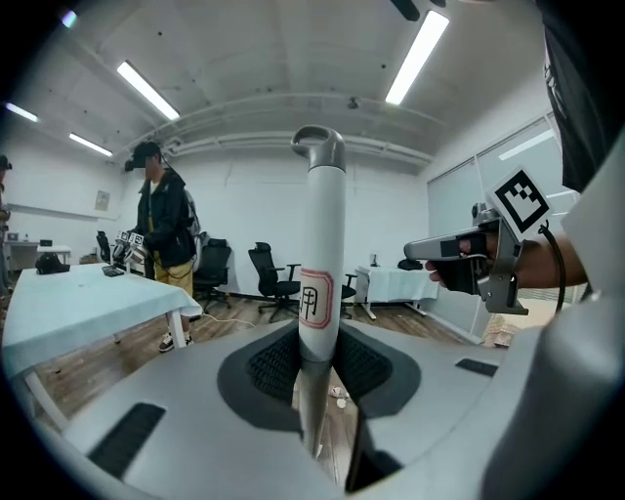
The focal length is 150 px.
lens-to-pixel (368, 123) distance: 2.00 m
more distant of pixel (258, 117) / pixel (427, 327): pixel (258, 117)
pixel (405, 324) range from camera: 1.79 m
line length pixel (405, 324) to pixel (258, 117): 4.20 m
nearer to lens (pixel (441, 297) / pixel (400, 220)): pixel (441, 297)
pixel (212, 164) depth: 2.44 m
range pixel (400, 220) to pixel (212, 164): 3.91 m
